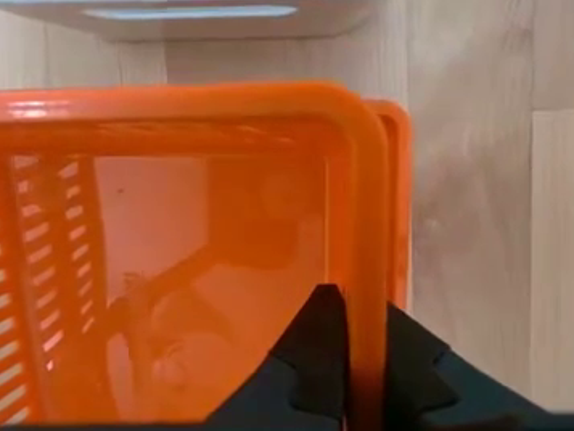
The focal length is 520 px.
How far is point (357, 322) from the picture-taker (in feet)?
0.228

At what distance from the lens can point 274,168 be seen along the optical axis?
0.180 meters

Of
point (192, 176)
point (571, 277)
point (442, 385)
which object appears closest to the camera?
point (442, 385)

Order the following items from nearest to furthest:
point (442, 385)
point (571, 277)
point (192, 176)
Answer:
point (442, 385) < point (192, 176) < point (571, 277)

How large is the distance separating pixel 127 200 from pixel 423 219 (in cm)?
11.4

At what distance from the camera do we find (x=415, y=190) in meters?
0.205

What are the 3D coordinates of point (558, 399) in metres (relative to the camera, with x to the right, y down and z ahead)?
(0.116, 0.078, 0.215)

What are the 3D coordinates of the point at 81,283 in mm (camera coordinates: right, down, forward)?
(-76, 25, 190)

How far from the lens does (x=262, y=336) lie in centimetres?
19.4

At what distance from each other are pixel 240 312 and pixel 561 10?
0.549 feet

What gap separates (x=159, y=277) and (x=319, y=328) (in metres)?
0.125

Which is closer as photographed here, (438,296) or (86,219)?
(86,219)

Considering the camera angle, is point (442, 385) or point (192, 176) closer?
point (442, 385)

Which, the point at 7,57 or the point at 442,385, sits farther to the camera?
the point at 7,57

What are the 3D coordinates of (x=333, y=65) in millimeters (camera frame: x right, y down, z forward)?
(18, -58, 199)

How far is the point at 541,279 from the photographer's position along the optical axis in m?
0.208

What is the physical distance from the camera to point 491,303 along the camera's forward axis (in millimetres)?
210

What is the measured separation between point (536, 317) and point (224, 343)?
128 mm

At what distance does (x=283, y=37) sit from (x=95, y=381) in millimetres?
148

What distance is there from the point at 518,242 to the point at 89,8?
17.4 cm

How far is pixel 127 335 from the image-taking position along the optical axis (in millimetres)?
195

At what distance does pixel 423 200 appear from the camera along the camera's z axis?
205 mm

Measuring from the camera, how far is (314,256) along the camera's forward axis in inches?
7.38
